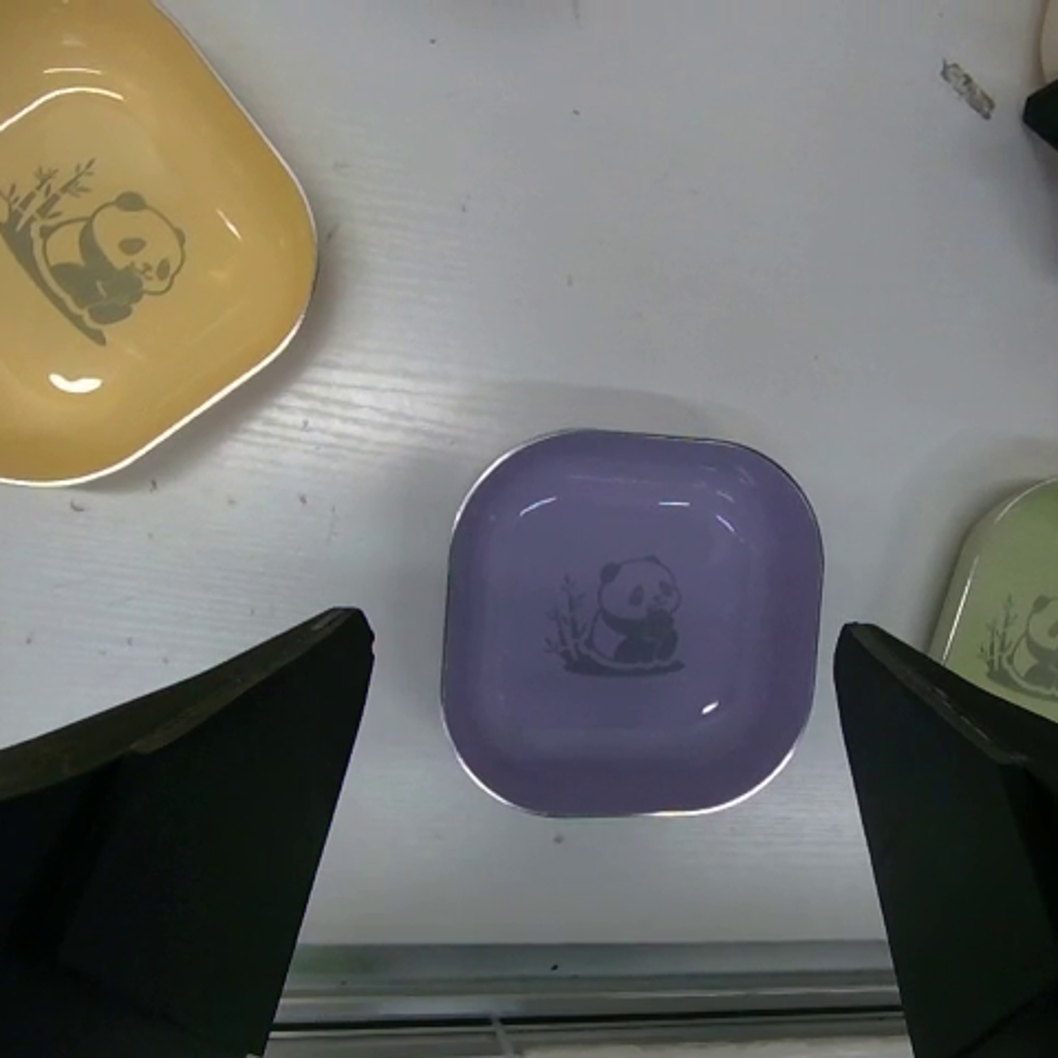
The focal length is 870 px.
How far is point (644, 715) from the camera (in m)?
0.355
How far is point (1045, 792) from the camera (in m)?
0.074
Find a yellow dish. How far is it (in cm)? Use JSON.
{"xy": [120, 247], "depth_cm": 29.8}
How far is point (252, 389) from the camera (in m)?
0.314
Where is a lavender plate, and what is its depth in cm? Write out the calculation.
Position in the image: (635, 589)
Endpoints: (623, 814), (642, 435)
Span in pixels = sqrt((642 - 623)^2 + (814 - 435)^2) = 379 px
Real span: about 14.7 cm
Depth = focal length * real span / span in pixels = 870 * 14.7 / 379 = 33.7 cm
